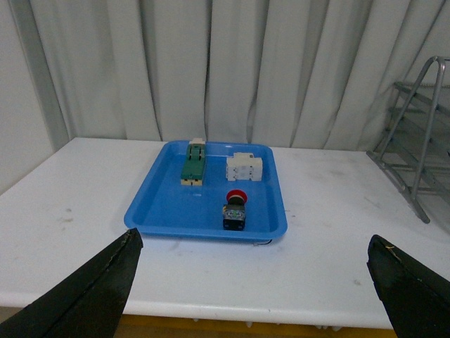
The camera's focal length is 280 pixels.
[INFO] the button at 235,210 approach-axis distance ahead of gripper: 11.7 inches
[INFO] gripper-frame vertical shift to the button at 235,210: down by 8.6 inches
